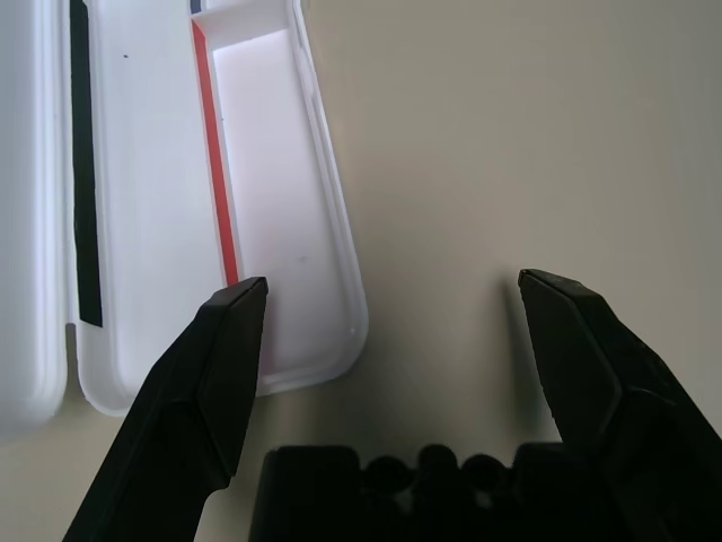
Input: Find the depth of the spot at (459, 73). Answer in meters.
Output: 0.155 m
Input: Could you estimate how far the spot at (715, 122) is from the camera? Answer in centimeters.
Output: 14.2 cm
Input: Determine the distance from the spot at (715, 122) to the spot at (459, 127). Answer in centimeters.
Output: 8.1 cm
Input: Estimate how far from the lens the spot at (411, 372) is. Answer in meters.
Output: 0.131 m
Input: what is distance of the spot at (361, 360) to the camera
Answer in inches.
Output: 5.3 in
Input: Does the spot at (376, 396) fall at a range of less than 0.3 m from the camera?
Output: yep
